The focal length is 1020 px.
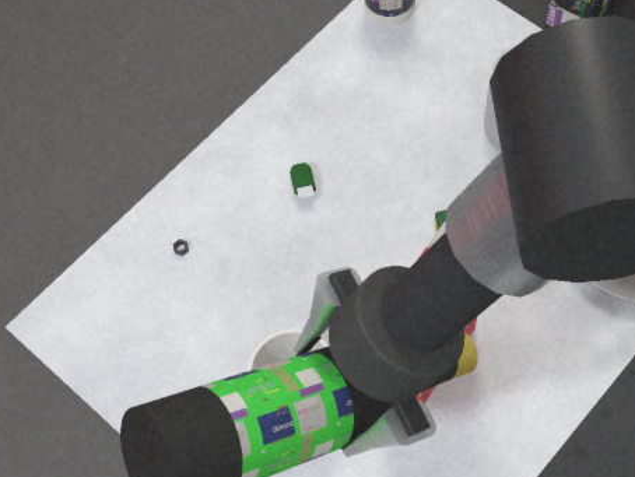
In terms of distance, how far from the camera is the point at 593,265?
408 millimetres

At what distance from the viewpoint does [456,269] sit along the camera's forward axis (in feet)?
1.503

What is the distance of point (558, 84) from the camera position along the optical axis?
38.7cm

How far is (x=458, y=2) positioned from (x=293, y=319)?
1.249 ft

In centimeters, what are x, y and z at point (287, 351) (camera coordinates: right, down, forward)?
(-2.5, 9.3, 83.6)

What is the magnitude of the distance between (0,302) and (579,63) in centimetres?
159.0

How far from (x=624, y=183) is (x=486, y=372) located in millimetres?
524

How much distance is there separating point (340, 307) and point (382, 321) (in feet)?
0.108

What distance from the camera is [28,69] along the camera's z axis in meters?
2.044

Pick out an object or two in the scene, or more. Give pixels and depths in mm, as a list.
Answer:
- plug [302, 182]: 944 mm
- bottle [248, 428]: 538 mm

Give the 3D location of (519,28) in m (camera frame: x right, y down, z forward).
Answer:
(0.203, -0.210, 1.023)

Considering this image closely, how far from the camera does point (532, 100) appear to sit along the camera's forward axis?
393 millimetres

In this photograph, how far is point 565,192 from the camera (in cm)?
36.9

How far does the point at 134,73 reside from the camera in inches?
79.56

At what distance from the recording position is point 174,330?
0.906m
